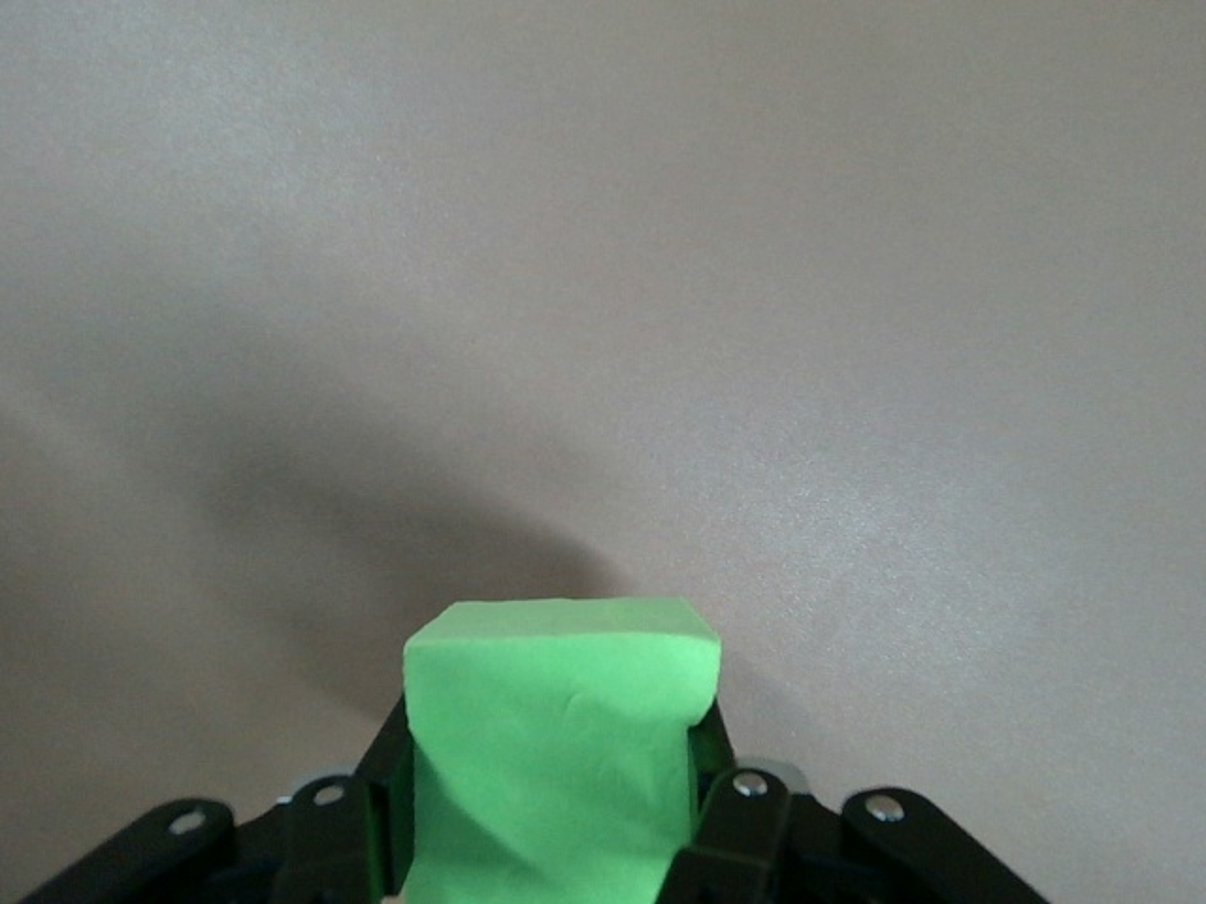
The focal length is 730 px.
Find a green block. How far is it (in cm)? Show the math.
Position in the image: (554, 707)
Opposite edges: (417, 751), (686, 751)
Apparent span = 686 − 417 = 269 px
True span ≈ 4.9 cm
Depth = focal length × true span / apparent span = 730 × 4.9 / 269 = 13.3 cm
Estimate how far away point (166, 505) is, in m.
0.235
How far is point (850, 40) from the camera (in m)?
0.243
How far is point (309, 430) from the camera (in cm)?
23.7
